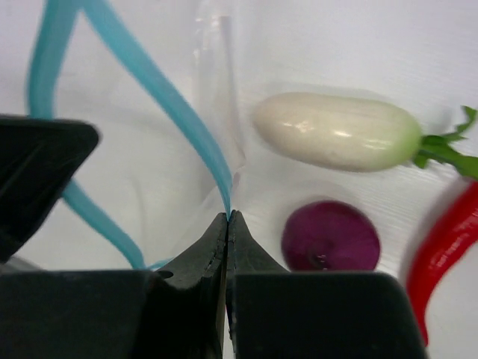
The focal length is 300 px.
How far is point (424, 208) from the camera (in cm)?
25.5
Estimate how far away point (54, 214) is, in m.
0.350
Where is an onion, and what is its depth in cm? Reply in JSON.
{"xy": [327, 235], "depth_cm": 22.4}
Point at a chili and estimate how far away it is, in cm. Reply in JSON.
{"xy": [453, 233], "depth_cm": 23.0}
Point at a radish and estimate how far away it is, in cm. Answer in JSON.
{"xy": [355, 134], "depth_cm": 21.4}
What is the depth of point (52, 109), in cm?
33.7
